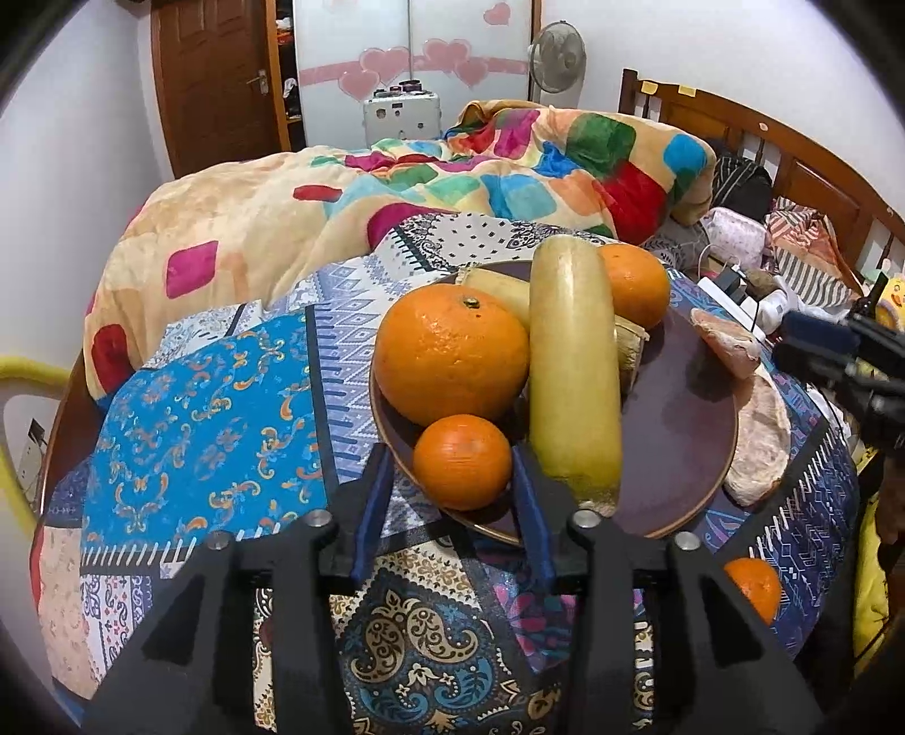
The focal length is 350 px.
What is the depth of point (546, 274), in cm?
13.5
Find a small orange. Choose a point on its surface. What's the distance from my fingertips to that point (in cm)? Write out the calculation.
Where the fingertips would meet: pixel (453, 455), depth ≈ 13.1 cm
Small orange: pixel (461, 461), depth ≈ 10.9 cm
Ahead = object depth - fingertip depth = 10.9 - 13.1 = -2.2 cm
Right of the fingertips ≈ 0.3 cm
Down from the fingertips ≈ -0.4 cm
Straight-line distance = sqrt(ahead^2 + right^2 + down^2) = sqrt((-2.2)^2 + 0.3^2 + (-0.4)^2) = 2.3 cm
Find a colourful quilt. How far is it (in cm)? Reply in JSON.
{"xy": [509, 170], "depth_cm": 56.1}
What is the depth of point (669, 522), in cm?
10.4
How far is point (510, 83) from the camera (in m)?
1.583
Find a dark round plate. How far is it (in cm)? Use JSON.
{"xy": [673, 430], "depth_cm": 14.6}
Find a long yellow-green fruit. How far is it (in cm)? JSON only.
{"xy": [574, 362], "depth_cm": 11.8}
